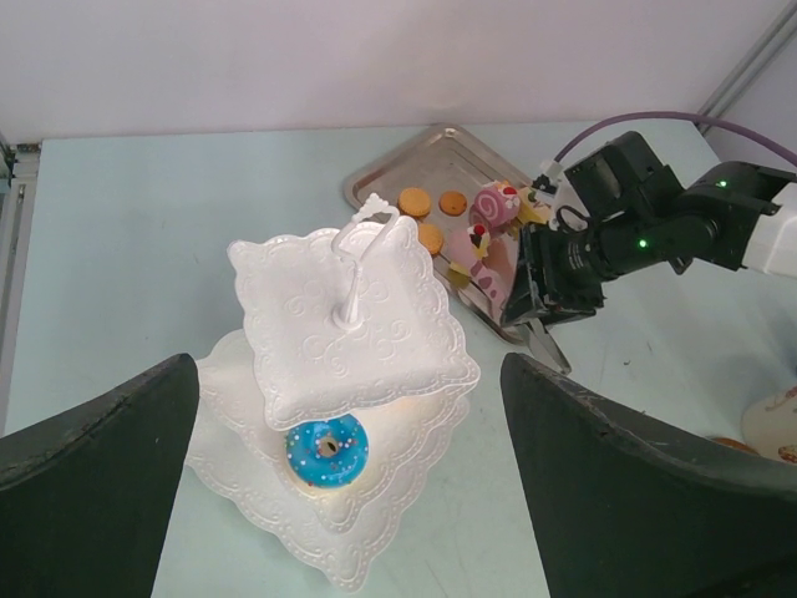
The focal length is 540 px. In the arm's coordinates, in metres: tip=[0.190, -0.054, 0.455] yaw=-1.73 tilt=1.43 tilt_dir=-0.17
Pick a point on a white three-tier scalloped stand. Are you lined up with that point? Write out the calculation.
White three-tier scalloped stand: pixel (346, 345)
Spot straight below the gripper: (299, 551)
Offset right in the picture ~ 0.021 m
Offset up in the picture ~ 0.105 m
Picture right, in the arm's axes = (cos(yaw), sin(yaw)) = (cos(-1.73), sin(-1.73)) = (-0.159, -0.987)
Picture up, in the arm's axes = (-sin(yaw), cos(yaw)) = (0.987, -0.159)
Move = offset right * picture right + offset up * picture up = 0.021 * (-0.159, -0.987) + 0.105 * (0.987, -0.159) = (0.100, -0.037) m
New position = tip + move = (0.190, -0.054) + (0.100, -0.037) = (0.290, -0.091) m
Distance to move = sqrt(0.100**2 + (-0.037)**2) = 0.107 m
Lined up (within 0.02 m)? 0.107 >= 0.02, so no
